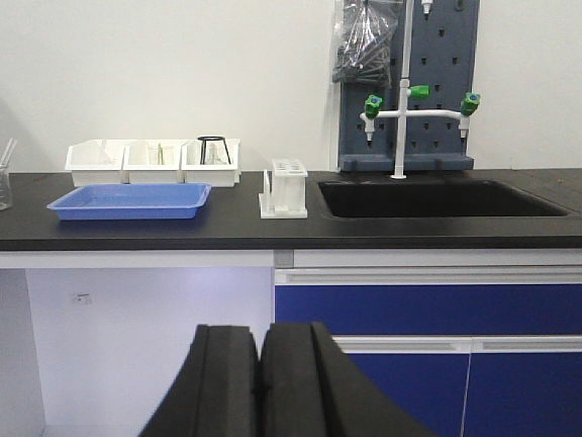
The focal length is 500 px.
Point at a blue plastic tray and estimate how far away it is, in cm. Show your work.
Position in the image: (87, 207)
Opposite edges: (51, 202), (205, 200)
Size in pixels = √((205 − 51)² + (202 − 200)²) = 154 px
True size ≈ 33.1 cm
Depth = focal length × true size ÷ size in pixels = 500 × 33.1 ÷ 154 = 107.5 cm
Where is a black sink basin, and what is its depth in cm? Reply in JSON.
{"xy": [468, 197], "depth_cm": 142.4}
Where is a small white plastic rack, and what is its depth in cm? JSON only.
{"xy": [282, 201], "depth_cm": 107.4}
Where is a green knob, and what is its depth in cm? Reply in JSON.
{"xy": [471, 101], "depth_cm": 123.2}
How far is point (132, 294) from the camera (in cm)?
137.3
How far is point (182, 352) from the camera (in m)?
1.426
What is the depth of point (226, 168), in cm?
134.9
